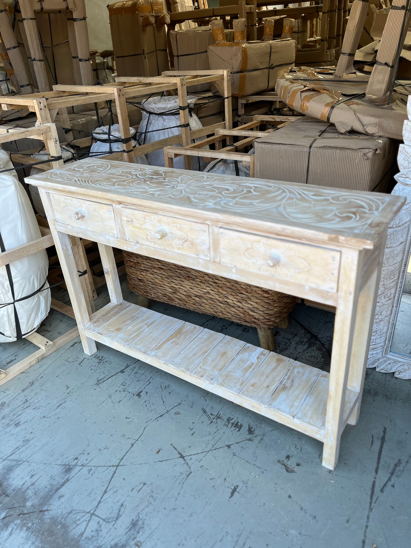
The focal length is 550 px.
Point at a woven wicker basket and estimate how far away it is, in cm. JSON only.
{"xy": [206, 292], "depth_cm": 257.2}
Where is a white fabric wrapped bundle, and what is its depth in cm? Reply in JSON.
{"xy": [165, 127], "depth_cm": 345.5}
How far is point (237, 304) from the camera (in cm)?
248.9
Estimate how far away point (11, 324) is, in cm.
263.0
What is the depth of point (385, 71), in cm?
236.2
